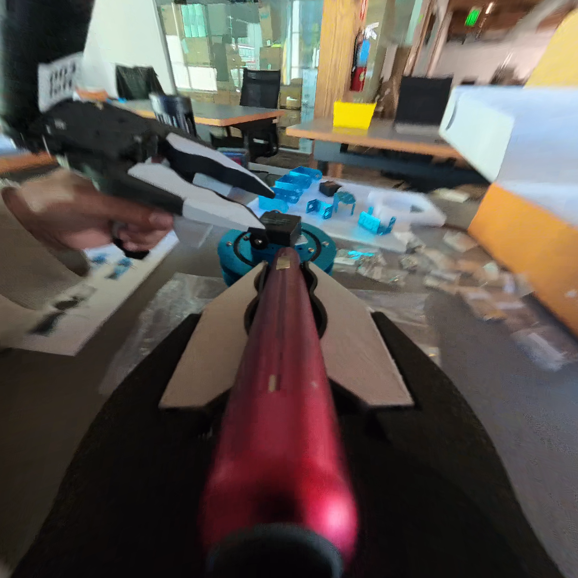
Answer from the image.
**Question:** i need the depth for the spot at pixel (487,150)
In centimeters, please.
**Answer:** about 41.7 cm

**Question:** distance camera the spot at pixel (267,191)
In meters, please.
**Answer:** about 0.229 m

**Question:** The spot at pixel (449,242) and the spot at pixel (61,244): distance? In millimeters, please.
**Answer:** about 514 mm

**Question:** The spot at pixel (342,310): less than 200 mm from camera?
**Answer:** yes

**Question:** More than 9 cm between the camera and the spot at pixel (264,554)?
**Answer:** no

